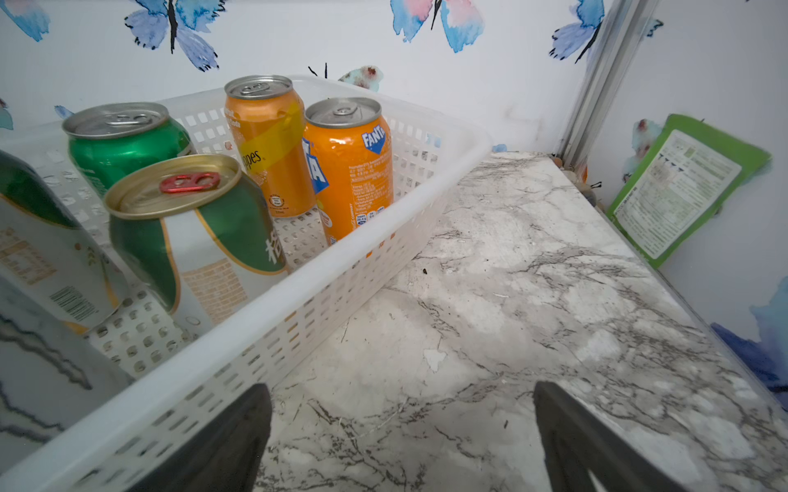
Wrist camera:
Q1. On which side should I place a label so it sits over the bright green can near column 124, row 137, left or right?
A1. left

Q2. A tool is carried from the bright green can near column 124, row 137 straight over to the orange can near column 264, row 106. Does it head left or right in the picture?
A2. right

